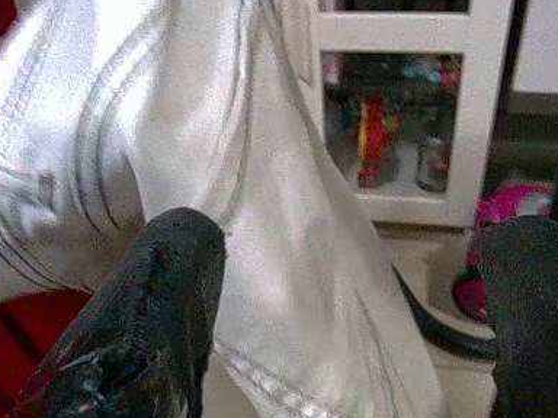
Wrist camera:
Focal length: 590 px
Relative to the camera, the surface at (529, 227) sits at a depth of 3.6 in.
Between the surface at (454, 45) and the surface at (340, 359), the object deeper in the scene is the surface at (454, 45).
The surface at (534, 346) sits 3.1 in from the camera.
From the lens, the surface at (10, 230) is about 8.4 in away.
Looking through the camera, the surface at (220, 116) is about 8.1 in away.
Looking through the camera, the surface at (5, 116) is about 8.0 in away.
